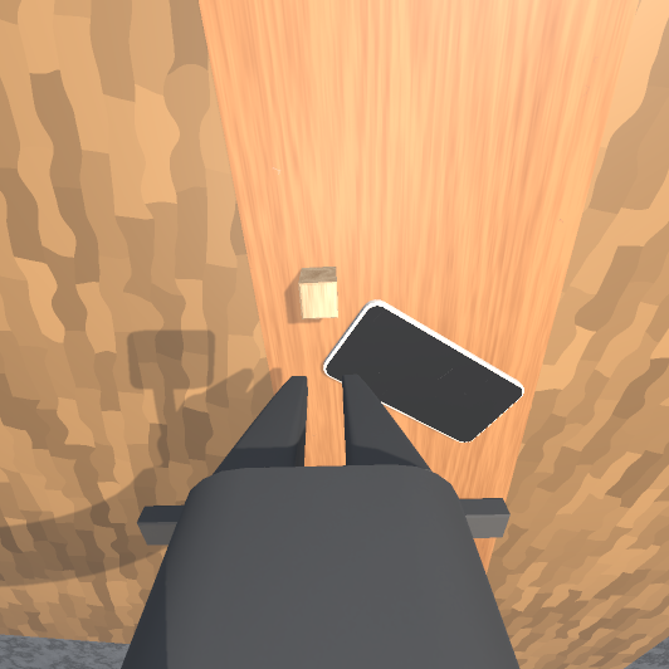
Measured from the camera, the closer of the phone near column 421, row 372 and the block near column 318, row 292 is the block.
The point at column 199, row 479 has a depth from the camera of 37.2 centimetres.
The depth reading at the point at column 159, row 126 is 21.6 centimetres.
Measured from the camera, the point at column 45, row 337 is 28.7 centimetres away.
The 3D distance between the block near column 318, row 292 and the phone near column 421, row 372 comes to 11.8 centimetres.
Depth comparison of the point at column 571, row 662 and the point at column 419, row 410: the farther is the point at column 571, row 662.
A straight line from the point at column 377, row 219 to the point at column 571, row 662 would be 79.5 centimetres long.
